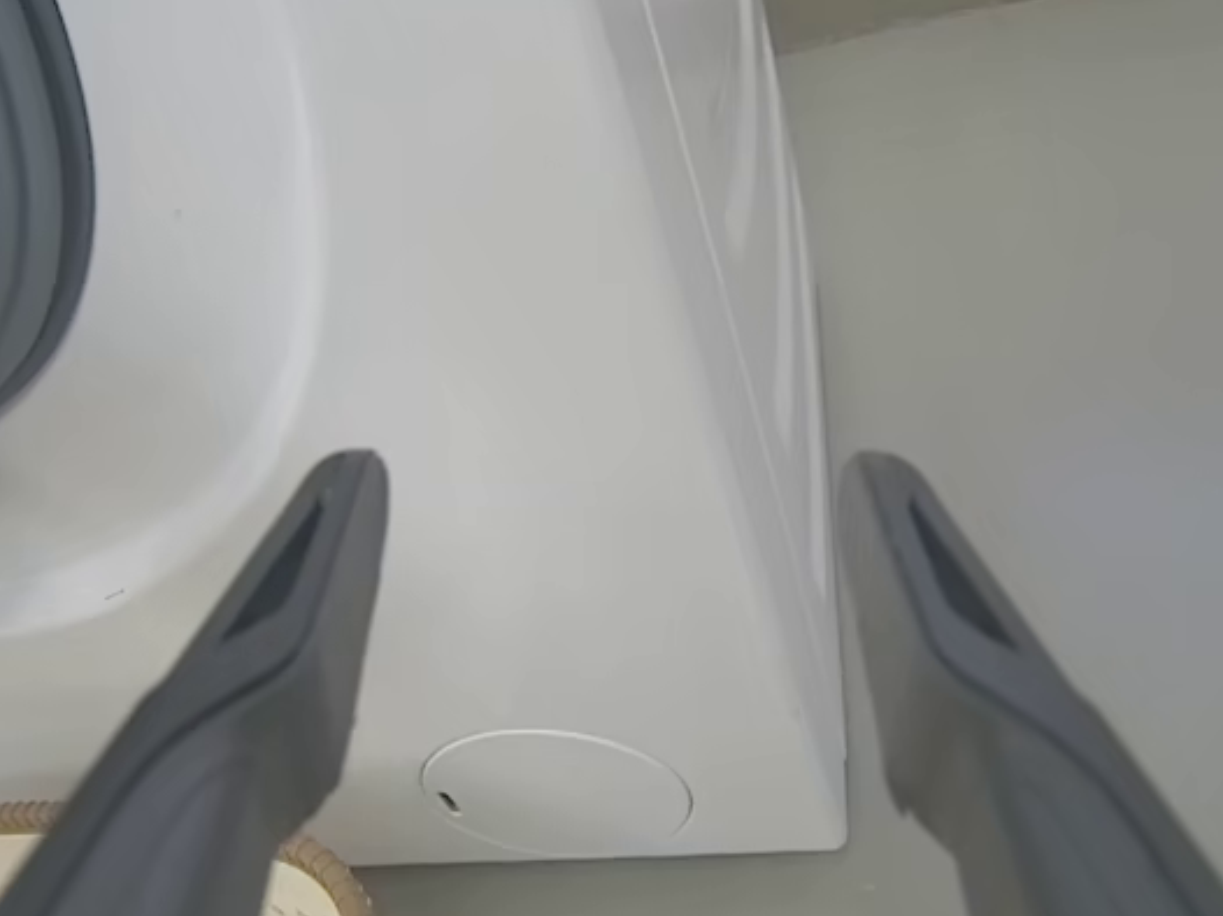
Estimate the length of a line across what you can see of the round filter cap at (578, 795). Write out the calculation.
Actual span ~ 10.3 cm
Edge pixels: (426, 795), (691, 795)
Span in the image = 691 - 426 = 265 px
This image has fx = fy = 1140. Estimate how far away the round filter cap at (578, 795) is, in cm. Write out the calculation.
Distance from the camera = focal length * actual span / span in the image = 1140 * 10.3 / 265 = 44.3 cm
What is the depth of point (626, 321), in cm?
27.8
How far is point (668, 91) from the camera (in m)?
0.28
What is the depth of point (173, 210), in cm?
29.8
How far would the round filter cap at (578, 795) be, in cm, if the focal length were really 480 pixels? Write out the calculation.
Distance from the camera = focal length * actual span / span in the image = 480 * 10.3 / 265 = 18.7 cm
